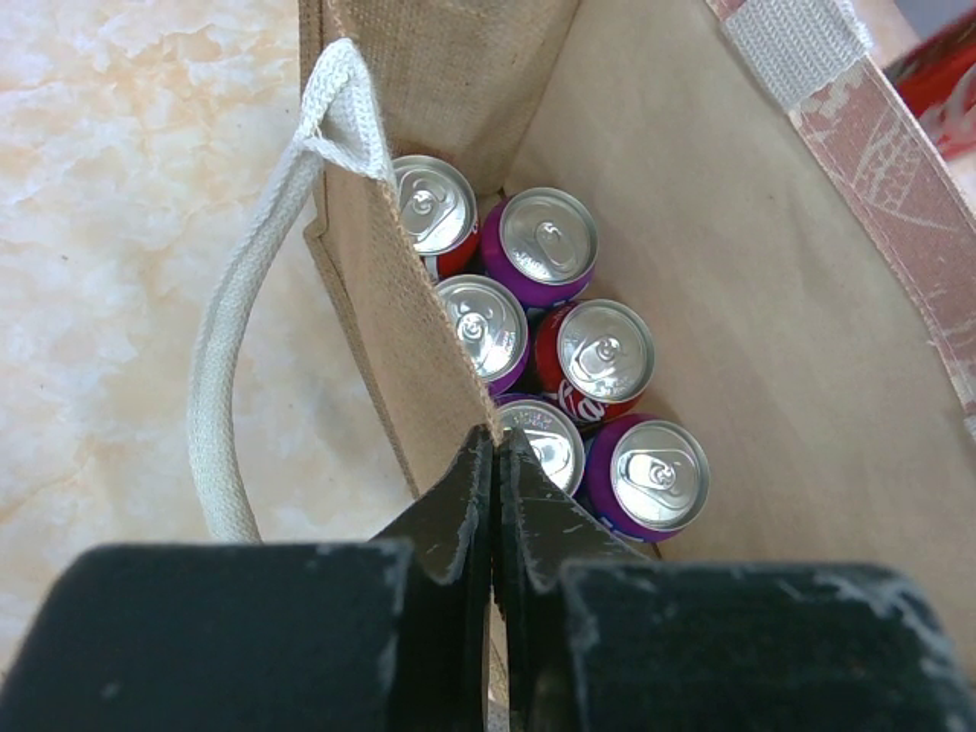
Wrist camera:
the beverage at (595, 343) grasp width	0.06 metres.
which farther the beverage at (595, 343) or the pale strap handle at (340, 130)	The beverage.
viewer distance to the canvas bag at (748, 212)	0.24 metres.
